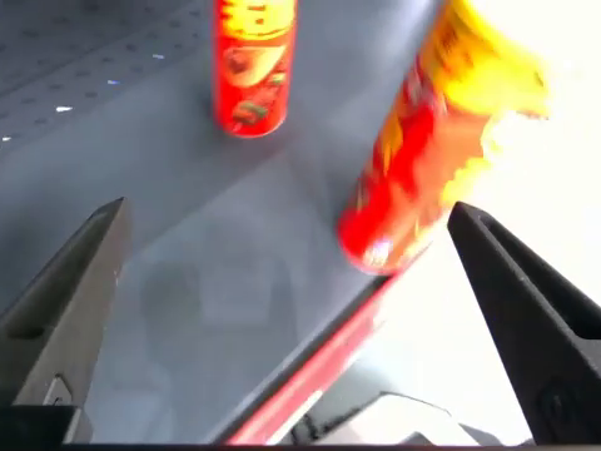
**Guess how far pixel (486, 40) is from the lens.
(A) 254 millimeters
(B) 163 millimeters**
(B) 163 millimeters

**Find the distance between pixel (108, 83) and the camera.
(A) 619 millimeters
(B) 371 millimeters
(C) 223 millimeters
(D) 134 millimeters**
(B) 371 millimeters

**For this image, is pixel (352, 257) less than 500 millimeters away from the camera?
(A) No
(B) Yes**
(B) Yes

